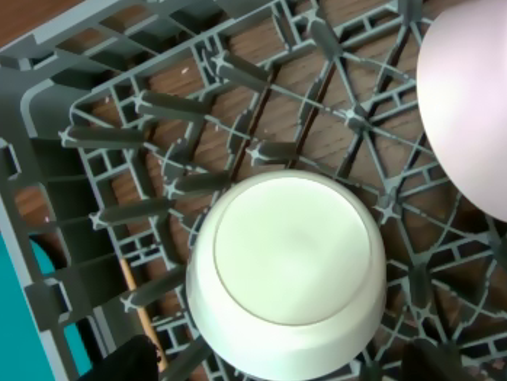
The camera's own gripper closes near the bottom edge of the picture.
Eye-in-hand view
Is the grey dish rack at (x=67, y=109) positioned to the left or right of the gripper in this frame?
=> left
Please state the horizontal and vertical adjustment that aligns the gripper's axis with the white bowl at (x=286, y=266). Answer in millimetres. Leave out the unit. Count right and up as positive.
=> 4, -62
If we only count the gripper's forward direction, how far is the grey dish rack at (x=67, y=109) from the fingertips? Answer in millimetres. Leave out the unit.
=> 276
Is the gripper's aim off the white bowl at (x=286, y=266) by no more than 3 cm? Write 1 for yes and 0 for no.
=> 0
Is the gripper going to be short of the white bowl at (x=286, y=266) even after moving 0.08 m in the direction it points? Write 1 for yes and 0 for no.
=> 1
